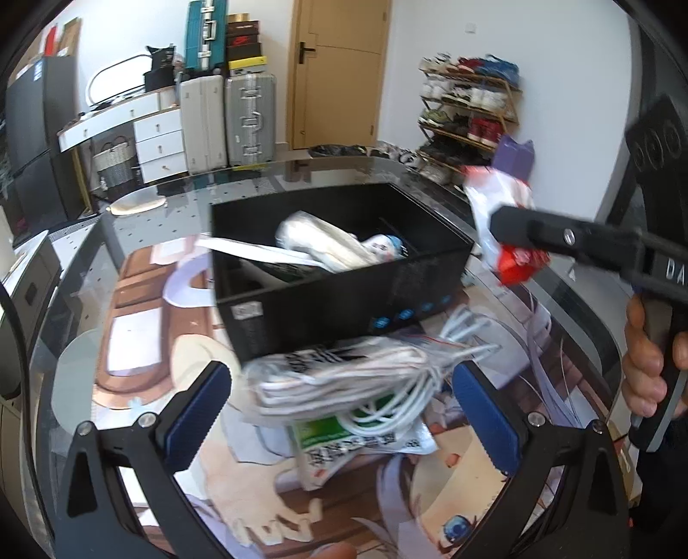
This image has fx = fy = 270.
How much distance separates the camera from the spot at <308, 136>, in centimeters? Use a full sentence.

Looking through the camera, the spot at <308, 136> is about 217.3 cm away.

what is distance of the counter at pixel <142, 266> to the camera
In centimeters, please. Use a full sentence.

The counter at pixel <142, 266> lies at roughly 23.3 cm from the camera.

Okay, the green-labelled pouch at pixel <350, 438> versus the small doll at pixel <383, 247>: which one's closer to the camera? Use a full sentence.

Of the two, the green-labelled pouch at pixel <350, 438> and the small doll at pixel <383, 247>, the one nearest the camera is the green-labelled pouch.

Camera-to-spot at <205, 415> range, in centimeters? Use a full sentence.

The distance between the lens and the spot at <205, 415> is 7.9 cm.

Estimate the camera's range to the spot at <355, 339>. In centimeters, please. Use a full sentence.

The spot at <355, 339> has a depth from the camera of 17.8 cm.

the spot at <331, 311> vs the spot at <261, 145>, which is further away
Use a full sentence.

Of the spot at <331, 311> and the spot at <261, 145>, the camera is farther from the spot at <261, 145>.

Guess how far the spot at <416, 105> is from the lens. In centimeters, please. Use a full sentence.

Relative to the camera, the spot at <416, 105> sits at a depth of 179.7 cm.

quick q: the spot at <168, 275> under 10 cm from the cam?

no

